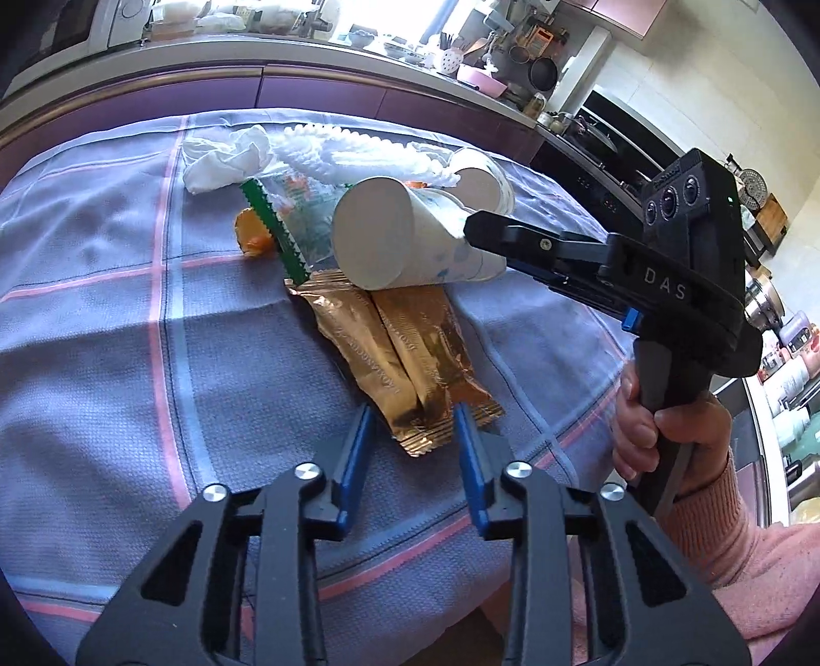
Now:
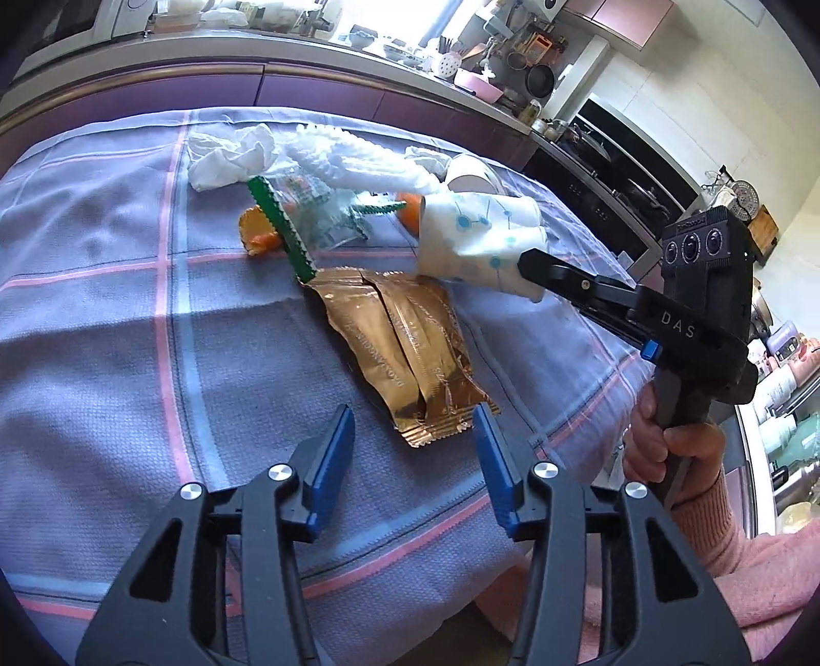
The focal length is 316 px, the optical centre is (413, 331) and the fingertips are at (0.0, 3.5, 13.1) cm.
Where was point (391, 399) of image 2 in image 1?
[387, 407]
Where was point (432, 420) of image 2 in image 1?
[432, 426]
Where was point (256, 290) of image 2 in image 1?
[249, 293]
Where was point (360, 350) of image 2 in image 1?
[352, 357]
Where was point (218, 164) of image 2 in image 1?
[212, 166]
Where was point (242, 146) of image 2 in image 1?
[237, 148]
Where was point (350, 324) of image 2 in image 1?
[341, 330]
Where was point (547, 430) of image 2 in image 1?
[555, 431]
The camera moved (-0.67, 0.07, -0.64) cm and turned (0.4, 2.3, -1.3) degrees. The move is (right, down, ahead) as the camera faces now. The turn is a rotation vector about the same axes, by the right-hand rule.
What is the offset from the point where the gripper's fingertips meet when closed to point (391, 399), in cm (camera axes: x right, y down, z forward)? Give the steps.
Match in image 1: (387, 407)
Lens distortion: small
Without the rotation = (387, 407) rotated by (-0.4, -2.3, 1.3) degrees = (372, 409)
Disparity in x = 372 − 391 = -19 px
Pixels from centre = 372 − 413 = -41 px
Depth = (focal length × move right − pixels from centre × move ahead) / disparity = (316 × (-0.67) − (-41) × (-0.64)) / (-19) = (-211.72 − 26.24) / (-19) = -237.96 / (-19) = 12.5 cm
Right of the camera = (x − centre x) × depth / focal length = (391 − 413) × 12.5 / 316 = -0.9 cm
Down from the camera = (y − centre y) × depth / focal length = (399 − 331) × 12.5 / 316 = 2.7 cm
Offset = (right, down, depth) − fingertips = (-0.9, 2.7, 12.5) − (0.0, 3.5, 13.1) = (-0.9, -0.8, -0.6) cm
If I closed now, would that point be between the fingertips? yes
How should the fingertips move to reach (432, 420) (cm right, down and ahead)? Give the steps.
Match in image 1: (432, 426)
Lens distortion: small
Without the rotation = (432, 426) rotated by (-0.4, -2.3, 1.3) degrees = (417, 429)
Disparity in x = 417 − 432 = -15 px
Pixels from centre = 417 − 413 = 4 px
Depth = (focal length × move right − pixels from centre × move ahead) / disparity = (316 × (-0.67) − 4 × (-0.64)) / (-15) = (-211.72 − (-2.56)) / (-15) = -209.16 / (-15) = 13.9 cm
Right of the camera = (x − centre x) × depth / focal length = (432 − 413) × 13.9 / 316 = 0.8 cm
Down from the camera = (y − centre y) × depth / focal length = (420 − 331) × 13.9 / 316 = 3.9 cm
Offset = (right, down, depth) − fingertips = (0.8, 3.9, 13.9) − (0.0, 3.5, 13.1) = (0.8, 0.4, 0.8) cm
If I closed now, would that point be between the fingertips? maybe
